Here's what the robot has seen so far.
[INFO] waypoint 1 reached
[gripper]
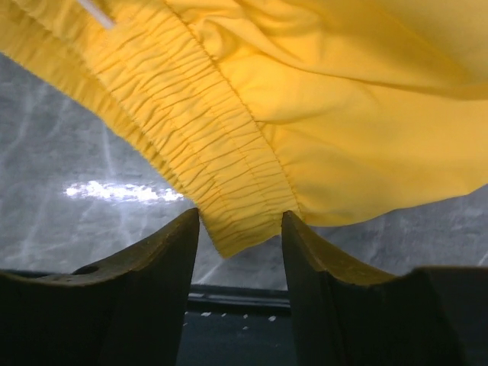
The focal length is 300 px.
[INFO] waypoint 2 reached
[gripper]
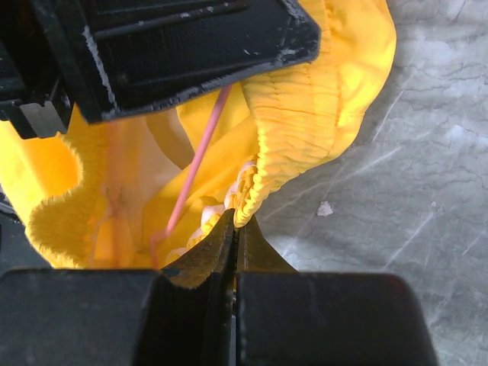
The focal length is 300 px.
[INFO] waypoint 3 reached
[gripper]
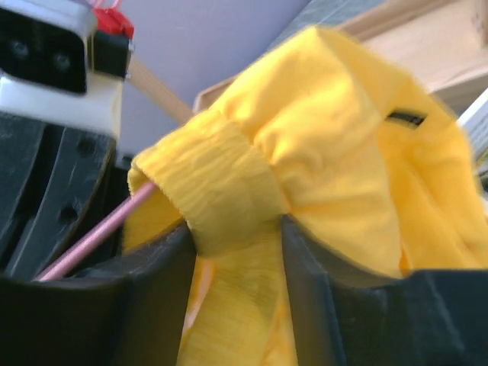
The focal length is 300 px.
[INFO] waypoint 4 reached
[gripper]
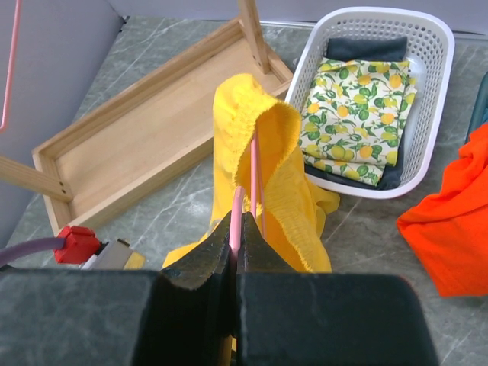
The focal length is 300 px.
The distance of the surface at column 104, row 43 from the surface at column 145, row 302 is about 96.5 centimetres.
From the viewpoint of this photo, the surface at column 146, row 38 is 78.4 centimetres away.
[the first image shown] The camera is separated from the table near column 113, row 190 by 17.7 centimetres.
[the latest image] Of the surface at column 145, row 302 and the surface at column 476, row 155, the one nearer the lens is the surface at column 145, row 302.
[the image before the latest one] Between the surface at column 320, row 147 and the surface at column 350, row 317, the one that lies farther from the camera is the surface at column 320, row 147.
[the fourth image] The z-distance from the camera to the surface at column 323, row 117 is 54.2 centimetres.
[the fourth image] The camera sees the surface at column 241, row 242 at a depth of 10.1 centimetres.
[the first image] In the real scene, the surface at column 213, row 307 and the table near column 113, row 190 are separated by 9.4 centimetres, point to point.
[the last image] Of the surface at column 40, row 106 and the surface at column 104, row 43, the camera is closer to the surface at column 40, row 106.
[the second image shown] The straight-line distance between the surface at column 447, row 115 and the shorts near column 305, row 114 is 8.8 centimetres.
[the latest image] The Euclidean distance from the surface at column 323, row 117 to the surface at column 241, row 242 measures 48.2 centimetres.
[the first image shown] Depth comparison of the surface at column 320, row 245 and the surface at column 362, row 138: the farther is the surface at column 362, row 138.
